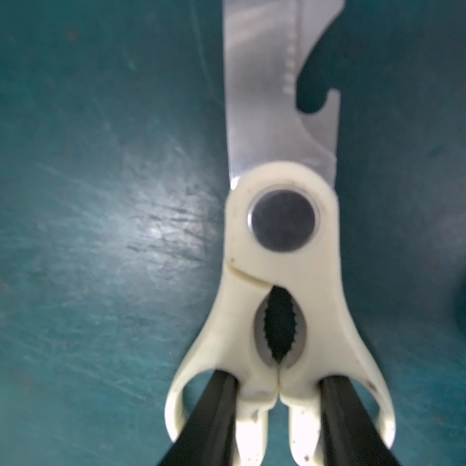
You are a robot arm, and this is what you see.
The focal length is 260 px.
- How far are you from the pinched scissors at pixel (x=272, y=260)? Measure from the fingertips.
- approximately 5.1 cm
